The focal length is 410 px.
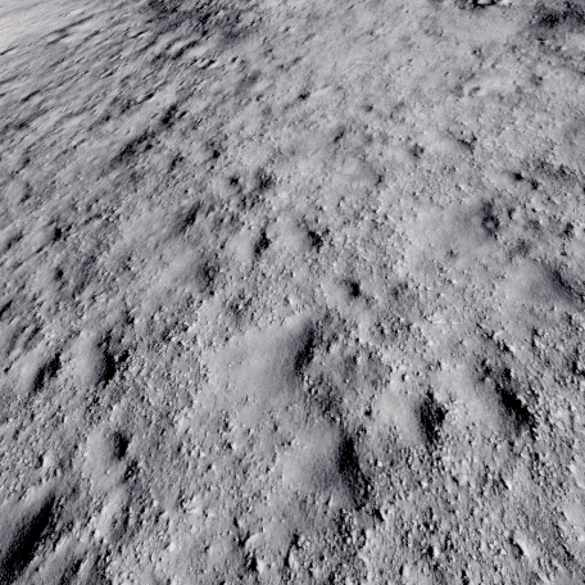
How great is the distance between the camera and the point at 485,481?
484cm

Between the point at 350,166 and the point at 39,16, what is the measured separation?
80.8 ft

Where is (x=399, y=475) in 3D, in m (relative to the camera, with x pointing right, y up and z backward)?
(1.23, -2.08, -4.99)

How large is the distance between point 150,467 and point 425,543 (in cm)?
337

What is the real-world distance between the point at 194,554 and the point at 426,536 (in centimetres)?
253

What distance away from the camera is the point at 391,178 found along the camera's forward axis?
8381 millimetres

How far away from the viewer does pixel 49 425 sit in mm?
6063

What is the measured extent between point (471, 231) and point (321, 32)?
10732 millimetres

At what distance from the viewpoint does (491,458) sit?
4.97 m

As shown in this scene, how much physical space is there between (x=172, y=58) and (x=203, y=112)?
4941 millimetres

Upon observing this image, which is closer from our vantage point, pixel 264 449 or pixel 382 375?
pixel 264 449

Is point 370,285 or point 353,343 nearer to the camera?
point 353,343

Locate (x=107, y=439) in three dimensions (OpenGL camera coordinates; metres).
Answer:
(-2.57, -2.00, -5.81)

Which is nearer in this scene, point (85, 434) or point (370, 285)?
point (85, 434)

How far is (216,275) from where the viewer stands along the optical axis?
24.4 ft

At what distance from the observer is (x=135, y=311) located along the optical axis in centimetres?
720

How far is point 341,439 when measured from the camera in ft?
17.6

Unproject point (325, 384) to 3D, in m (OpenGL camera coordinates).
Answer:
(0.45, -1.24, -5.87)

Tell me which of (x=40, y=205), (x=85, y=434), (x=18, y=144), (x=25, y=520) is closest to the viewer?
(x=25, y=520)

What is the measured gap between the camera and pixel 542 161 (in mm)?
8064

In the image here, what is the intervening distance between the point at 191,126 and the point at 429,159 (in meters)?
6.53

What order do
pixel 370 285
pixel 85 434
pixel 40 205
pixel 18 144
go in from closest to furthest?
pixel 85 434
pixel 370 285
pixel 40 205
pixel 18 144

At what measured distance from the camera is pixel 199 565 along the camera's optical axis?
4.74 meters
